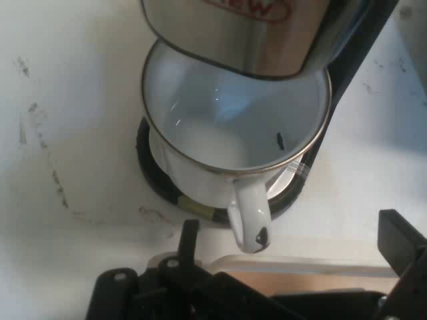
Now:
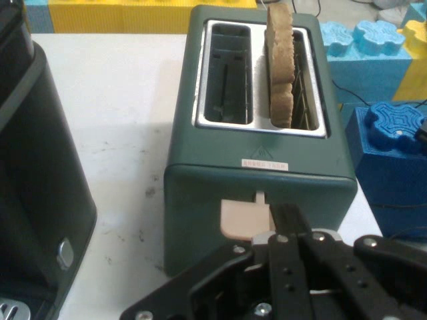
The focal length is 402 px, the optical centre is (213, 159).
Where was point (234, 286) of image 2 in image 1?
moved
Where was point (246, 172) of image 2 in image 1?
out of view
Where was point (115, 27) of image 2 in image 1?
out of view
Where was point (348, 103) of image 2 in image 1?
out of view
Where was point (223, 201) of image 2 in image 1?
out of view
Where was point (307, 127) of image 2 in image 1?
out of view
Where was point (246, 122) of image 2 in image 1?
out of view
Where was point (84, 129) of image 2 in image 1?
out of view
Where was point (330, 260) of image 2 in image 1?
on the gripper
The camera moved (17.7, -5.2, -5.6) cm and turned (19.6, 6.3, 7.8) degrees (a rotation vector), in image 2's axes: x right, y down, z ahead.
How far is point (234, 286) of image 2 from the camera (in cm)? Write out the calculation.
Match in image 1: it moved, so can't triangulate
Depth ≈ 13.1 cm
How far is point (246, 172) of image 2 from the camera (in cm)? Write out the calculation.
Match in image 1: out of view, so can't triangulate
Depth ≈ 26.0 cm
